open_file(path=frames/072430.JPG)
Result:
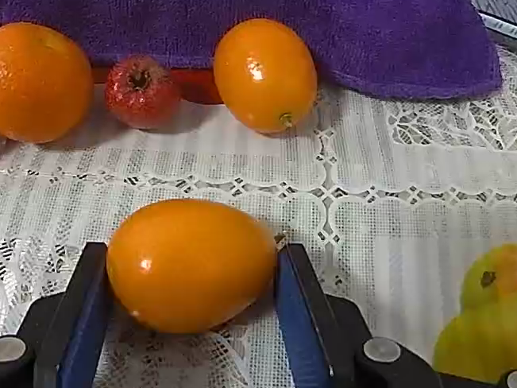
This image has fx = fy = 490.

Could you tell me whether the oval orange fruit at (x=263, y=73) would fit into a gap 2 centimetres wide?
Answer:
no
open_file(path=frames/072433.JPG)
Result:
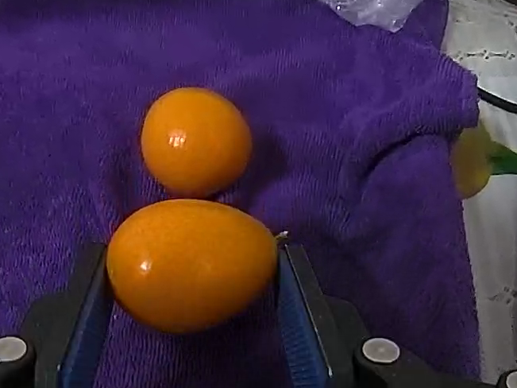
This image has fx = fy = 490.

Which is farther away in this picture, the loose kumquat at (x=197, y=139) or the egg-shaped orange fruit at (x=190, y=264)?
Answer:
the loose kumquat
